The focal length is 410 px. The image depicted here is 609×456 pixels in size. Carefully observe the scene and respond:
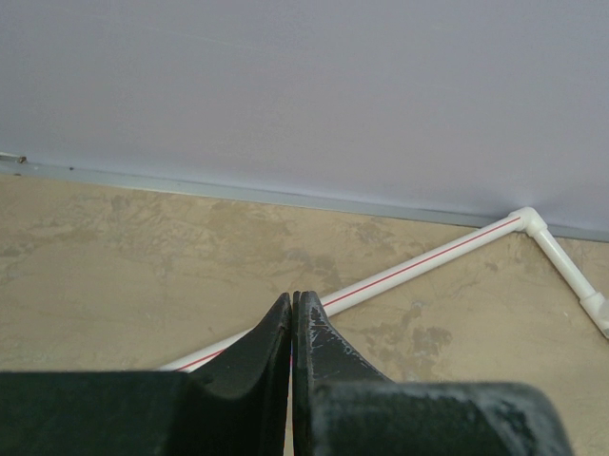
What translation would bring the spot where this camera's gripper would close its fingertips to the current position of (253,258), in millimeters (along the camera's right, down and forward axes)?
(-64, 14, 387)

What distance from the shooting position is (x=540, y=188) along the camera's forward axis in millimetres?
624

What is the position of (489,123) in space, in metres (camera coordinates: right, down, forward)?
(0.229, -0.130, 0.496)

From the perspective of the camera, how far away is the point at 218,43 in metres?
0.399

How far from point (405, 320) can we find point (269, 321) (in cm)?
46.6

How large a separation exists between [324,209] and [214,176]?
0.164m

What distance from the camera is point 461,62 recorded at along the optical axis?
41.9cm

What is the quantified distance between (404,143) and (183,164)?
294 mm

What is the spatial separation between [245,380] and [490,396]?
4.9 cm

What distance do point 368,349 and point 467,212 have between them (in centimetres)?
31.0

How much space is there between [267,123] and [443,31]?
0.705ft

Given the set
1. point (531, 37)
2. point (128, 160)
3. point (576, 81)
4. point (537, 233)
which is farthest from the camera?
point (537, 233)

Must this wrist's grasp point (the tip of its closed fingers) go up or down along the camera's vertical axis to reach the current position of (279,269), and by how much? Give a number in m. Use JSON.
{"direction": "down", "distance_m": 0.028}

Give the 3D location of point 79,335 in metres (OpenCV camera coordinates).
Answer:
(-0.238, 0.115, 0.441)

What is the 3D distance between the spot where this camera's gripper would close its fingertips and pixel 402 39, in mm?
338

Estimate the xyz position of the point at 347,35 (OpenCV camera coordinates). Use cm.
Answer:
(4.2, -18.5, 39.2)

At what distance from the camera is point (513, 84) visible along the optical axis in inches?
17.48

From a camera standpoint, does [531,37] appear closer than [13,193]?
Yes

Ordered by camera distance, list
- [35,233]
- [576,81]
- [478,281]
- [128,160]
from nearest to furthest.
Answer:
[576,81]
[35,233]
[128,160]
[478,281]

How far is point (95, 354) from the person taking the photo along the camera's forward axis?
43.5cm

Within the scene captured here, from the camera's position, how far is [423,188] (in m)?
0.612

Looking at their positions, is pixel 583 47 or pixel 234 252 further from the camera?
pixel 234 252

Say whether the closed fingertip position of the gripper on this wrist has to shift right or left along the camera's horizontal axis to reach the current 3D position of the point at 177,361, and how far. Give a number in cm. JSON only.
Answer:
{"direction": "left", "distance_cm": 13.3}

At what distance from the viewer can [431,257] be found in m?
0.579

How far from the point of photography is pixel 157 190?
555 mm

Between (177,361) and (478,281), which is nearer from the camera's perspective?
(177,361)

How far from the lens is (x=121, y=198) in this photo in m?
0.536
